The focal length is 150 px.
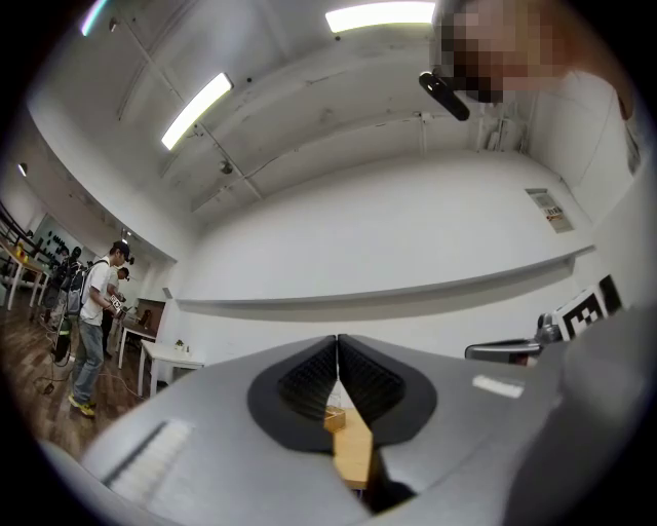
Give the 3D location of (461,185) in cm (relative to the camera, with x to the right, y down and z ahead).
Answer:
(117.0, -68.0, 106.6)

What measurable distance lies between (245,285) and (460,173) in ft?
7.70

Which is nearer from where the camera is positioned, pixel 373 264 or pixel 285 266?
pixel 373 264

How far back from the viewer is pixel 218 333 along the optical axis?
135.7 centimetres

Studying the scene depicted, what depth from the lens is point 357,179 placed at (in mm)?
1555

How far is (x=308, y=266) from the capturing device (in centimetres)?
117.6

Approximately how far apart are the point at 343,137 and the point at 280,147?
830 mm

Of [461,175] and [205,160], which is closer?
[461,175]

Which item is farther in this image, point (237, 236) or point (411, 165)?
point (237, 236)

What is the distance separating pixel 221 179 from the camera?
76.92 inches

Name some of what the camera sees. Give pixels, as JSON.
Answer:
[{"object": "box", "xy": [335, 418]}]

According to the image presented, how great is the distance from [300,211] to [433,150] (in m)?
1.76

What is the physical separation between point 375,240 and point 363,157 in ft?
3.95

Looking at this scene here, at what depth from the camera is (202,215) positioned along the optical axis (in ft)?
7.81

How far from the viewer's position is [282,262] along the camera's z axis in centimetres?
129.9

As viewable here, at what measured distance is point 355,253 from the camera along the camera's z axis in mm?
1092

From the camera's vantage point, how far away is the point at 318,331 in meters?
1.06

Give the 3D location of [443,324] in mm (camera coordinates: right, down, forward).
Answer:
(698, 395, 796)
